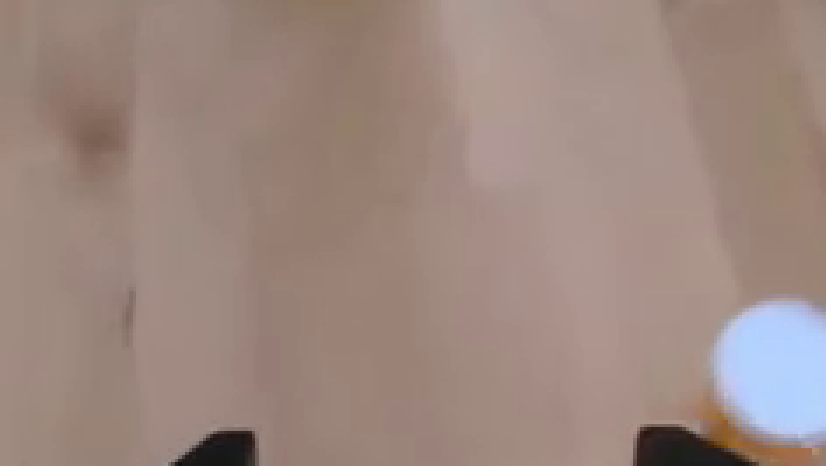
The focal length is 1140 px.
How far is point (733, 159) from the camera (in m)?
0.467
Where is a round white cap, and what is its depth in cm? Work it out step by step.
Pixel: (789, 352)
Edge pixels: (787, 299), (787, 443)
Size in pixels = 443 - 299 = 144 px
Actual size ~ 4.7 cm
Distance from the camera = focal length * actual size / size in pixels = 1140 * 4.7 / 144 = 37.2 cm
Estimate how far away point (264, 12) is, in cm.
52.7
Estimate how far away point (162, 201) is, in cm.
48.6
